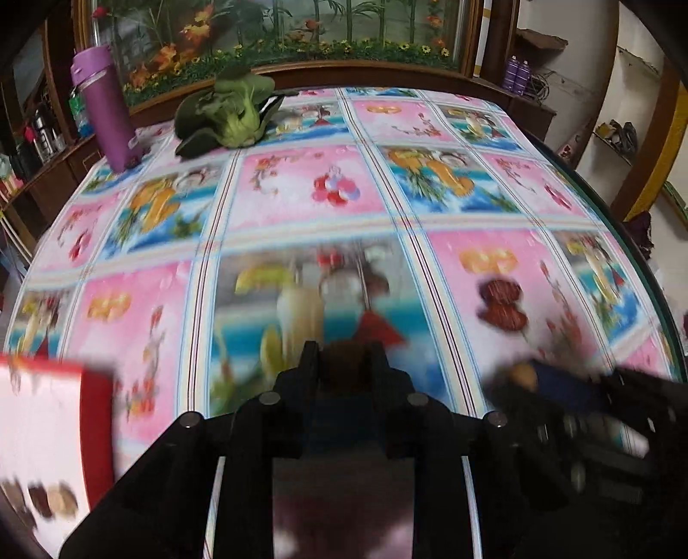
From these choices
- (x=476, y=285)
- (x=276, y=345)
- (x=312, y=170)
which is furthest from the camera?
(x=312, y=170)

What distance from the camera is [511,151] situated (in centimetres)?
29.1

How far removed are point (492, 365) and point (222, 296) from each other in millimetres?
159

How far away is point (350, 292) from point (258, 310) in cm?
5.3

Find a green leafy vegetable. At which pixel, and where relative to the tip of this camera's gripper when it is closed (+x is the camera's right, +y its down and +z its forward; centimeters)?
(230, 114), offset (-11.3, -20.8, 8.4)

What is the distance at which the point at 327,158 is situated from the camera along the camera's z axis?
236mm

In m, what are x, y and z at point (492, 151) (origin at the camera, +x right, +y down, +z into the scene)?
(0.203, -0.176, 0.280)

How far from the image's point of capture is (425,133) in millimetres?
291

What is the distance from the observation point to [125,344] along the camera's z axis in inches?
4.84

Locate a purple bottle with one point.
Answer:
[108, 108]

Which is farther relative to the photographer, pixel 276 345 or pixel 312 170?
pixel 312 170

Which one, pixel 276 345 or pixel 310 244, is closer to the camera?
pixel 276 345

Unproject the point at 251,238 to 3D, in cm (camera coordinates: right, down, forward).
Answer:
(-6.1, -3.1, 17.3)

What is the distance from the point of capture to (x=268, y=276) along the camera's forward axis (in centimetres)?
15.5

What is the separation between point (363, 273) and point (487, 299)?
0.079m

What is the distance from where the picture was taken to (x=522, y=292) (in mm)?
150

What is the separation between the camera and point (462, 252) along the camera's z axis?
0.168m

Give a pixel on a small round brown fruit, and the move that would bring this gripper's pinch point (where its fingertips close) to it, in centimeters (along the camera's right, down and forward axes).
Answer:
(344, 368), offset (0.2, 0.0, -2.6)

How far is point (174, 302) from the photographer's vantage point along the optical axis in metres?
0.142

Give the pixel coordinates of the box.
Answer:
[97, 426]

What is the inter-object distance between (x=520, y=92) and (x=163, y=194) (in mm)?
1492
